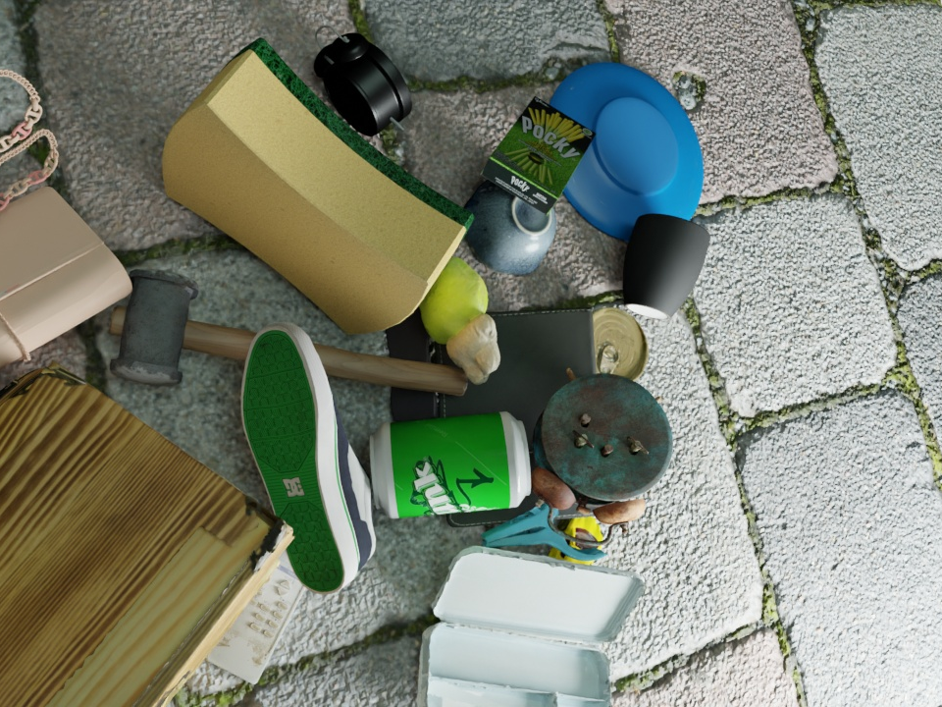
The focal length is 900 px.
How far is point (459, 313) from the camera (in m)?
0.81
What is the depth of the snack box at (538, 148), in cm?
95.5
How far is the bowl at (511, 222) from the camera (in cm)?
95.2
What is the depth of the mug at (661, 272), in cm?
101.1
